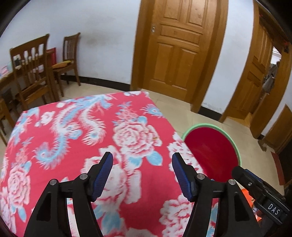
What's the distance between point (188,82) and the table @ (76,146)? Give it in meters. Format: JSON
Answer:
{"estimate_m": 1.53}
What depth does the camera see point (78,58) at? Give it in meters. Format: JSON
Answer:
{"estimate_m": 1.39}
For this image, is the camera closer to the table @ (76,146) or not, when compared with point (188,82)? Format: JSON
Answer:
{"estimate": true}
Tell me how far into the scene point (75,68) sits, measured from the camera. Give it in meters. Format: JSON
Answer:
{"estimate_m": 1.38}
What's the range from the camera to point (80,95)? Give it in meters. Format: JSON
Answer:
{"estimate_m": 1.41}
